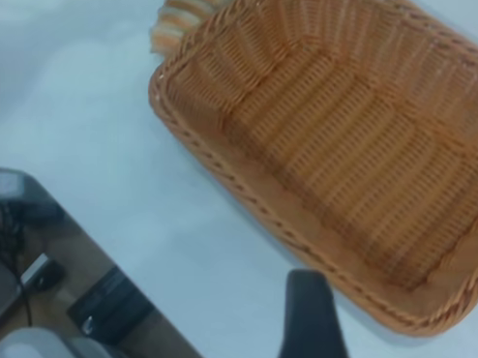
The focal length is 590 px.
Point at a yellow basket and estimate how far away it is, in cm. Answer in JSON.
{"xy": [192, 112], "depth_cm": 50.2}
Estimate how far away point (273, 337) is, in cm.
47.7
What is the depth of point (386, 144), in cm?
49.9
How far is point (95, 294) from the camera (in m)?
1.32
